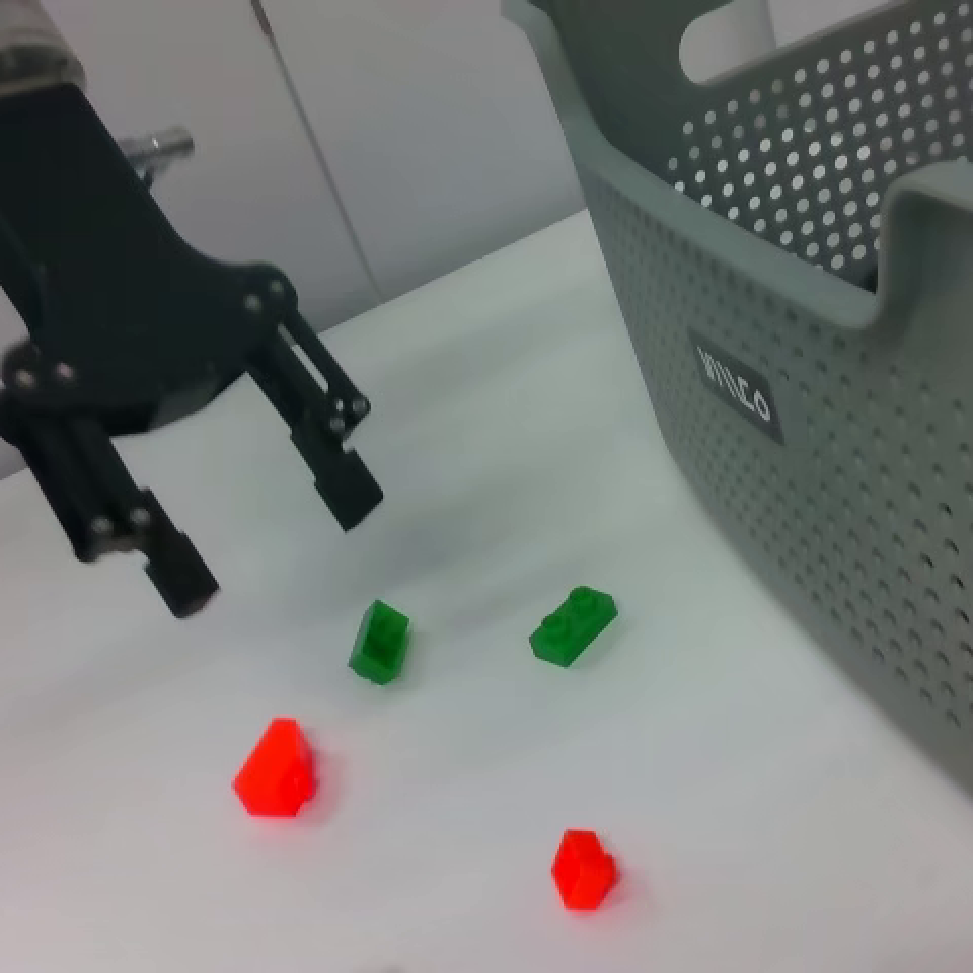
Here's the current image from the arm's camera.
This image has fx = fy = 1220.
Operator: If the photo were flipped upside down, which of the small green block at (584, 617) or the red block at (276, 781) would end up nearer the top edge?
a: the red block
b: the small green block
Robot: a
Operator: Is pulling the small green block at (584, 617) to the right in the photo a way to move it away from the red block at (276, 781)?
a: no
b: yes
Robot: b
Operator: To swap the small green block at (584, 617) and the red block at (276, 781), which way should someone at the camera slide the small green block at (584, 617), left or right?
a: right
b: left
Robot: b
